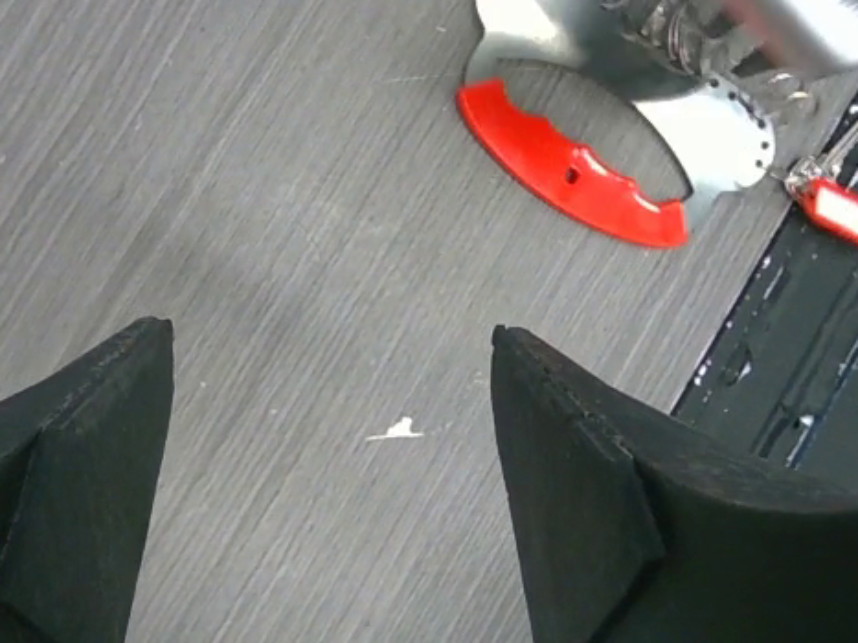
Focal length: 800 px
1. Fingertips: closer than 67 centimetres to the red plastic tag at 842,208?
yes
